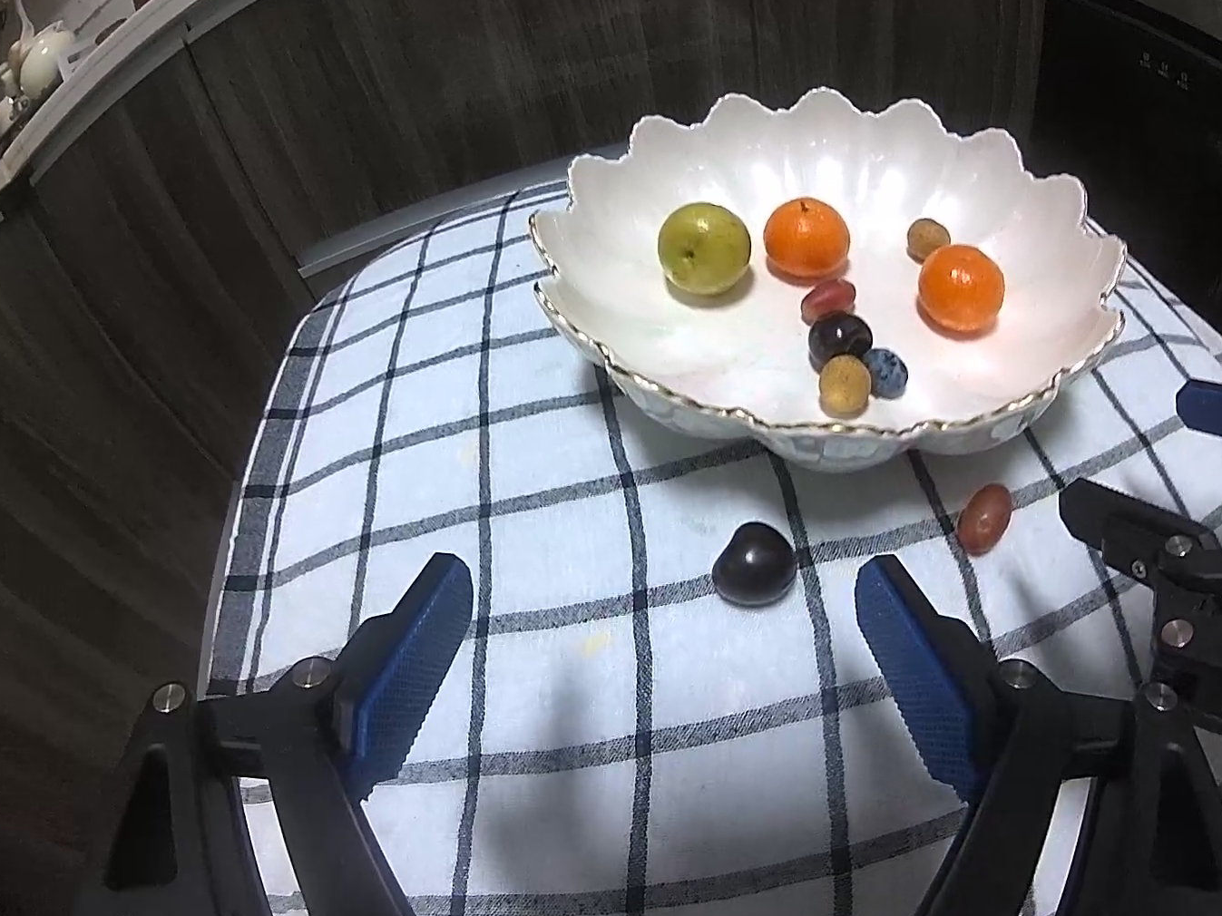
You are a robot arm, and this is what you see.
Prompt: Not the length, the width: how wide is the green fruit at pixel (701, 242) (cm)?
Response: 4.6

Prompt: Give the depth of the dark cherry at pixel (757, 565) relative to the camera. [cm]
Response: 17.8

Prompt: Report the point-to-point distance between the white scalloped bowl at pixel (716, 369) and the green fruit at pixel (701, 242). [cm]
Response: 6.3

